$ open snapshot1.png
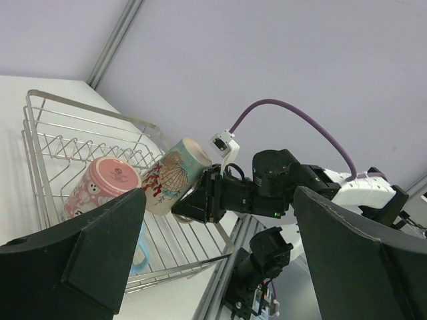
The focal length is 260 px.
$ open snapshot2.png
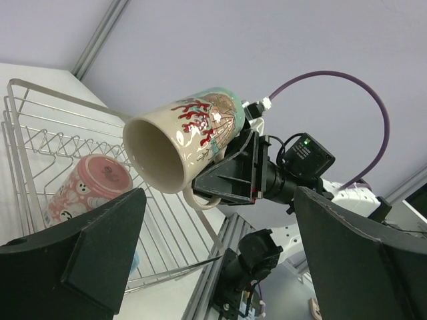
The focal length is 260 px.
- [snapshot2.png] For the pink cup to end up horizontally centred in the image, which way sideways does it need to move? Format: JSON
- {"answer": "right"}
